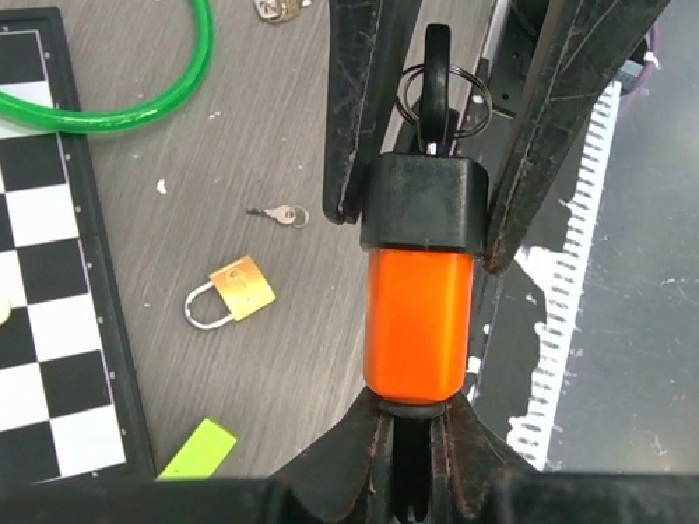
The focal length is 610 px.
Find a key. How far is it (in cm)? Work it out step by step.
Pixel: (278, 9)
Edge pixels: (258, 12), (314, 1)
Size in pixels = √((314 - 258)² + (12 - 1)²) = 57 px
Physical size ≈ 4.4 cm
Depth = focal length · physical size / size in pixels = 610 · 4.4 / 57 = 47.1 cm
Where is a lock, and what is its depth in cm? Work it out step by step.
Pixel: (236, 281)
Edge pixels: (212, 274), (238, 320)
Size in pixels = √((238 - 212)² + (320 - 274)²) = 53 px
Physical size ≈ 3.6 cm
Depth = focal length · physical size / size in pixels = 610 · 3.6 / 53 = 41.4 cm
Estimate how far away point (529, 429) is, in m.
0.457
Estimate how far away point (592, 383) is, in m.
0.476
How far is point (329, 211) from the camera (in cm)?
11.6
